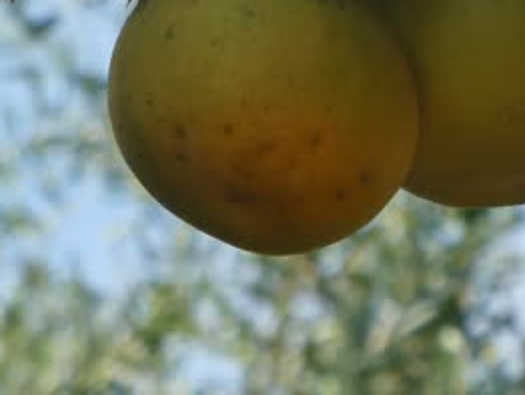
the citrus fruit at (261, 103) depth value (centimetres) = 101.4
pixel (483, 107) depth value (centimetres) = 105.7
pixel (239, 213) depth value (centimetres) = 104.2
